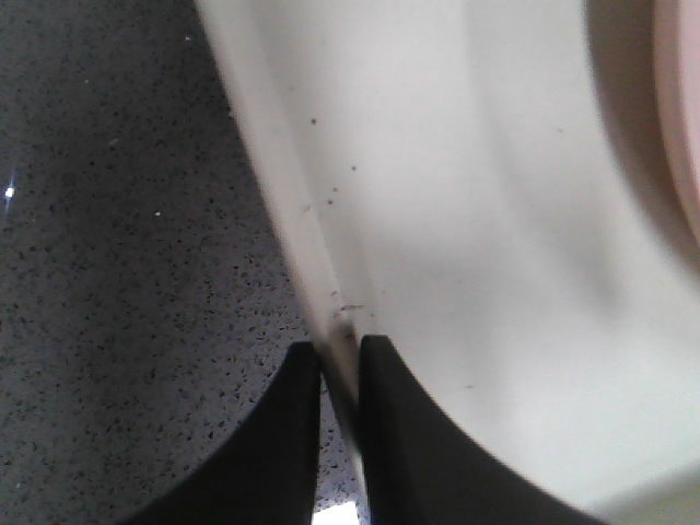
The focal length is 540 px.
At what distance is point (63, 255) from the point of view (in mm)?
237

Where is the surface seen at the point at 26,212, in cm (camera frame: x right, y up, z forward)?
(-13.7, 1.1, 23.7)

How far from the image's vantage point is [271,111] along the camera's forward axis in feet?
0.44

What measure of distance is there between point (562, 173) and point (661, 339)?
0.05 metres

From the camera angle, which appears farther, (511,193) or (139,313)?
(139,313)

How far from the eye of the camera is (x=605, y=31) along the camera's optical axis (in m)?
0.14

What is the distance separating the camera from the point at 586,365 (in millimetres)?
143

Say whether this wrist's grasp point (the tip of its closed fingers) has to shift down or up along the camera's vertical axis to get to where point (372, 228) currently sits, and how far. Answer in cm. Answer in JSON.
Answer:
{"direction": "up", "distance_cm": 3.2}

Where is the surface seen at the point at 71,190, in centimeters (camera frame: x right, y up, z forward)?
(-11.8, 2.1, 24.0)

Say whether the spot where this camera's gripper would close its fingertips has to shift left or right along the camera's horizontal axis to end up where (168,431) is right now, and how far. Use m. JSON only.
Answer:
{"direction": "left", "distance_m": 0.073}

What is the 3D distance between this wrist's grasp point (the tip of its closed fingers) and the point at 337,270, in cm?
2.9

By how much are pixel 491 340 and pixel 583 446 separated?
0.133ft

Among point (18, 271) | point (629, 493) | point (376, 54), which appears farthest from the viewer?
point (18, 271)

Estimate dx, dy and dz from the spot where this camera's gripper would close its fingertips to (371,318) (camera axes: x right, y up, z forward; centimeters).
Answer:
(0.8, 0.9, 1.7)

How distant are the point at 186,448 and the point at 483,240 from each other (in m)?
0.17

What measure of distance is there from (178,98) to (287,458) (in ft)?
0.69

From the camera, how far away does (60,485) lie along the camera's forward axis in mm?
227

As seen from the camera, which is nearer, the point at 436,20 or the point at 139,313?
the point at 436,20

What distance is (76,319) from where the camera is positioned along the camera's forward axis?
0.23 m

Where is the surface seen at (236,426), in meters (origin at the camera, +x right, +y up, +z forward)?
(-0.045, -0.082, 0.236)

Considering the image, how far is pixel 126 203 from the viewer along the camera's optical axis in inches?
9.51

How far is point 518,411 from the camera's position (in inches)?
5.62

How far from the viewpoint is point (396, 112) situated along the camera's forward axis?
130mm

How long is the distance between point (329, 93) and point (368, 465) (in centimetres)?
8.2

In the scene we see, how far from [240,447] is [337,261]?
6.9 centimetres

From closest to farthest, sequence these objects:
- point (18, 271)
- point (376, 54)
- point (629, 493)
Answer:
point (376, 54) < point (629, 493) < point (18, 271)
